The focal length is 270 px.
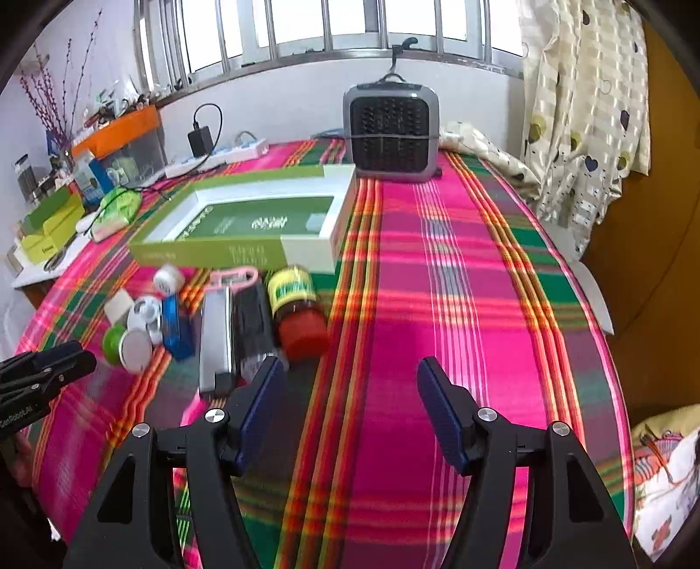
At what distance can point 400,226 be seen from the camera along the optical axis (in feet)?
0.824

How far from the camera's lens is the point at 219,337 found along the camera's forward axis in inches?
5.65

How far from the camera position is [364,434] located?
0.414 ft

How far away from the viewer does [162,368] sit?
0.517 feet

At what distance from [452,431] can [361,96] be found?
0.324 meters

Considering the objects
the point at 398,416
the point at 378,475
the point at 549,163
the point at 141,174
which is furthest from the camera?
the point at 141,174

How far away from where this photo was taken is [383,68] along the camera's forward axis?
0.484m

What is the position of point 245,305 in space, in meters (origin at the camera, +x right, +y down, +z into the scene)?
(-0.067, 0.008, 0.168)

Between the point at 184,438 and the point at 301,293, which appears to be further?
the point at 301,293

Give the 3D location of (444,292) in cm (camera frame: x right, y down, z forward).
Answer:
(7.1, -0.1, 18.9)

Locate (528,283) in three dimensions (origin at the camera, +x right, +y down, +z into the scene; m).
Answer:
(0.150, -0.008, 0.188)

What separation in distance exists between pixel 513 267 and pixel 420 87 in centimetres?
22.4

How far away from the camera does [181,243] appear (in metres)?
0.208

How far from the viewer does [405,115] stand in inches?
10.01

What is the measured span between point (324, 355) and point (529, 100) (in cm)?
68.4

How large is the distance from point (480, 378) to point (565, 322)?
0.095m

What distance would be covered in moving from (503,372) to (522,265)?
0.374 feet

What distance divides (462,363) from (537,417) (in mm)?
61

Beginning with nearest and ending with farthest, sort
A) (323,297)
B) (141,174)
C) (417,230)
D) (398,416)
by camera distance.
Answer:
1. (398,416)
2. (323,297)
3. (417,230)
4. (141,174)

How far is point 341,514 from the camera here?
0.097 metres

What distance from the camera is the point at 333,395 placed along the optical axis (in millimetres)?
143

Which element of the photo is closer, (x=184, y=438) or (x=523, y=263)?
(x=184, y=438)

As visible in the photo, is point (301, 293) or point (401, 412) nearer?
point (401, 412)
